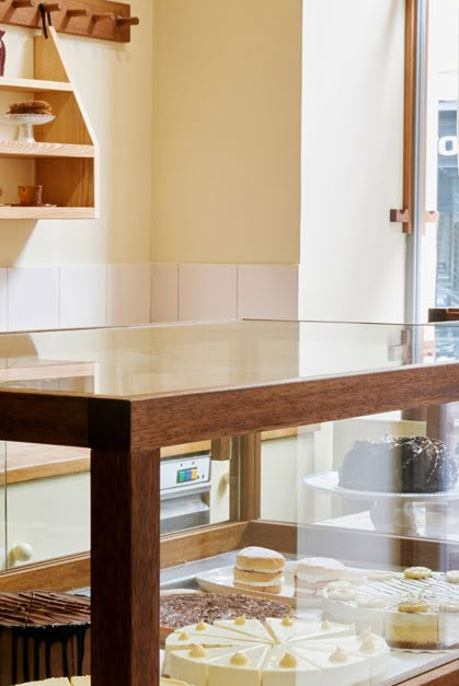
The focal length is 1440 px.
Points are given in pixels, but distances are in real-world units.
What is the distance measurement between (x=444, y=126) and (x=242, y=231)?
85cm

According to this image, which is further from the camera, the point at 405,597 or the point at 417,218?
the point at 417,218

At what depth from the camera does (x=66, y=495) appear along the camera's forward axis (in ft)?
4.33

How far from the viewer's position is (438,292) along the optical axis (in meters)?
5.13

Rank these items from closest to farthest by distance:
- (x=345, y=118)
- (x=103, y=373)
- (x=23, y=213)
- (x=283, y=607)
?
(x=103, y=373) → (x=283, y=607) → (x=23, y=213) → (x=345, y=118)

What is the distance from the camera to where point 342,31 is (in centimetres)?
486

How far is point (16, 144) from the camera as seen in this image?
412 cm

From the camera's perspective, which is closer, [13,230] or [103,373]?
[103,373]

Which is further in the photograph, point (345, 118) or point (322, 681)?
point (345, 118)

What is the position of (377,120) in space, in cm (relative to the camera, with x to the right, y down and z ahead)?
(51, -77, 502)

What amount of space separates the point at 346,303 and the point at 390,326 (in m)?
2.89

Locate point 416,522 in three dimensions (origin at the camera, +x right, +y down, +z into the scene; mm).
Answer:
(228, 218, 1740)

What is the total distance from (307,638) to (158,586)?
0.37 m

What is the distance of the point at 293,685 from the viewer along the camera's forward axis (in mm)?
1401

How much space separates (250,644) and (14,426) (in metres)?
0.43

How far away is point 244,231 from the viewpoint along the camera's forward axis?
4.86 meters

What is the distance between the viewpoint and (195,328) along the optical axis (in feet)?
6.56

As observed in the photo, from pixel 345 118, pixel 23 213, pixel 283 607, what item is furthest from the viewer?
pixel 345 118

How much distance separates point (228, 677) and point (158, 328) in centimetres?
72

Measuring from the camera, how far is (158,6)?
4.99 metres

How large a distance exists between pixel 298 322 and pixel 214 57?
286 cm

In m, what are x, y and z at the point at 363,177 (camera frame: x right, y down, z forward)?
(0.46, -0.57, 4.98)

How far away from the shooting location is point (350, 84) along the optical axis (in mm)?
4904
